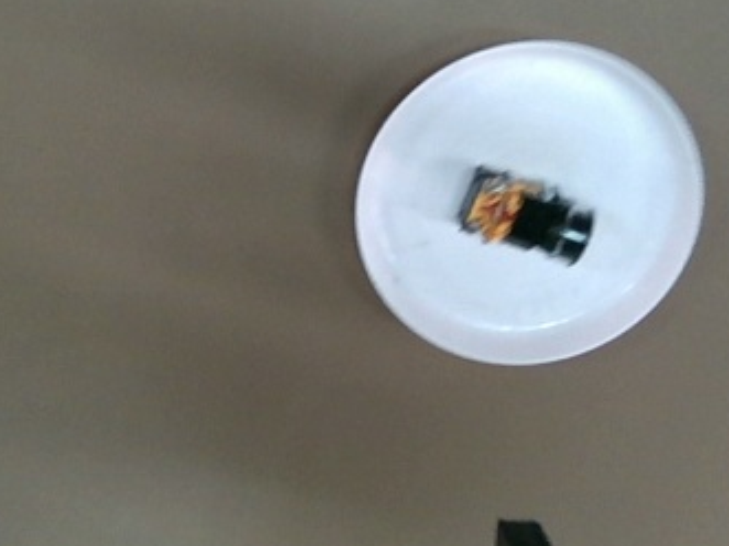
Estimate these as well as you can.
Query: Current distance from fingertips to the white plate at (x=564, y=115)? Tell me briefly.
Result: Measured from the fingertips, the white plate at (x=564, y=115) is 34.6 cm away.
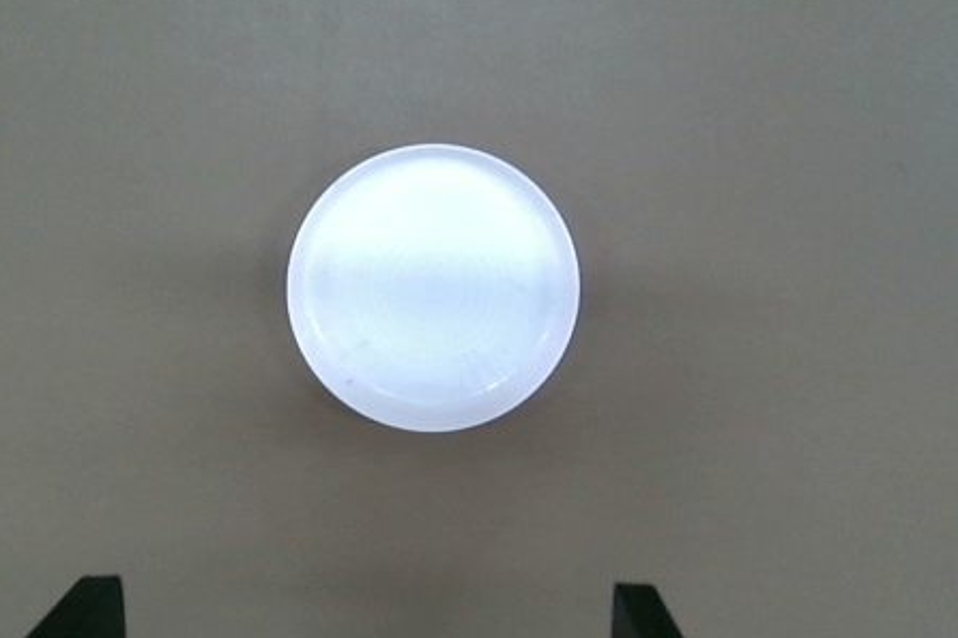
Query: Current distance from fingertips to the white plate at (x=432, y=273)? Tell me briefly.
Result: Measured from the fingertips, the white plate at (x=432, y=273) is 37.7 cm away.
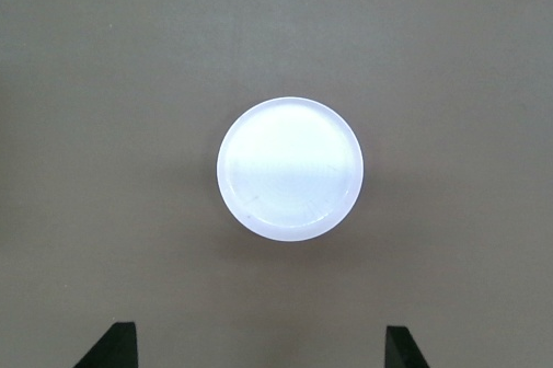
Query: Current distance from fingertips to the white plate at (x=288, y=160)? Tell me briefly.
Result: Measured from the fingertips, the white plate at (x=288, y=160) is 38.9 cm away.
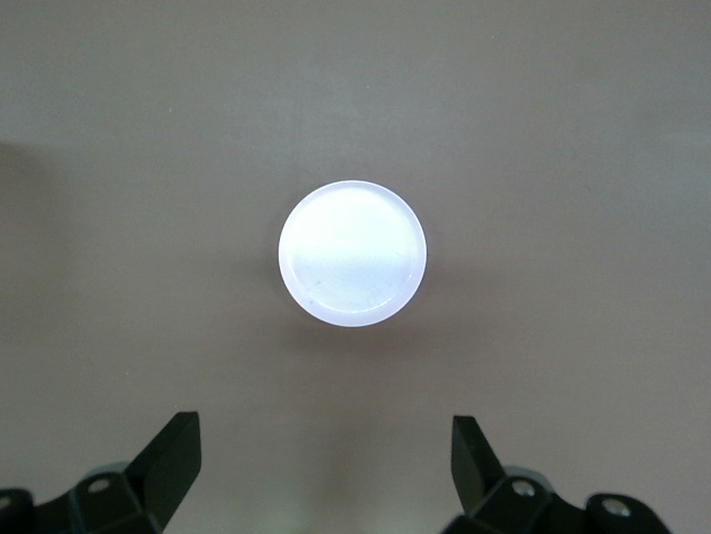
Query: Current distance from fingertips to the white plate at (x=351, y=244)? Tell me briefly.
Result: Measured from the fingertips, the white plate at (x=351, y=244) is 39.2 cm away.
